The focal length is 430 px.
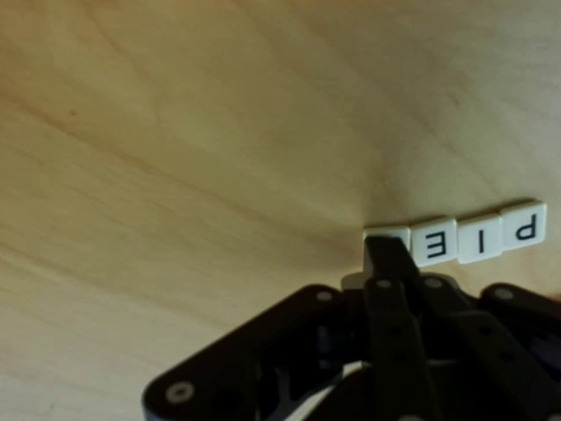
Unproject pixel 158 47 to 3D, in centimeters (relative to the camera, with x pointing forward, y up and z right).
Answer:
(13.9, 5.1, -3.8)

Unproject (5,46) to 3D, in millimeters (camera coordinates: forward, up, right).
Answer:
(136, 50, -83)

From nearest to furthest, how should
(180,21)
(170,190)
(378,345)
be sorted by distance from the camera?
(378,345), (180,21), (170,190)

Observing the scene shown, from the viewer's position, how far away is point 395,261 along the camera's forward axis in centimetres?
14.2

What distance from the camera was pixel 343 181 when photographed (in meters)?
0.16

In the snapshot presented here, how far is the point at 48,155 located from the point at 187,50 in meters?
0.06

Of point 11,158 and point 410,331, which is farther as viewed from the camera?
point 11,158

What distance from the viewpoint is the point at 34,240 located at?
0.16 metres

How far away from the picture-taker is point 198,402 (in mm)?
84

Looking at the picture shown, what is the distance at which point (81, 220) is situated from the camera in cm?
16.1

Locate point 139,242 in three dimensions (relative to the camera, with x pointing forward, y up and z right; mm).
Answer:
(167, -12, -53)

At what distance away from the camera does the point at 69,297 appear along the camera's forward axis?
0.17 m

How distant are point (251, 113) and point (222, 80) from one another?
14 millimetres

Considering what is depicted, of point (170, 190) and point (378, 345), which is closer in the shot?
point (378, 345)

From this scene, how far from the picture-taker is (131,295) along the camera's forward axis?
176mm

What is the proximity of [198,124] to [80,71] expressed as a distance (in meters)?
0.04

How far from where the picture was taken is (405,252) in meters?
0.15

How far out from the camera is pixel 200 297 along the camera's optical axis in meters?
0.18

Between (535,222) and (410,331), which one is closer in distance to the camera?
(410,331)

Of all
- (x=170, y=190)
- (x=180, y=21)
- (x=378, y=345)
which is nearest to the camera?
(x=378, y=345)

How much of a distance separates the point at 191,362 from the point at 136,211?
8.1cm

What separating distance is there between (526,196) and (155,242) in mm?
149

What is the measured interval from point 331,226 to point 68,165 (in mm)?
97
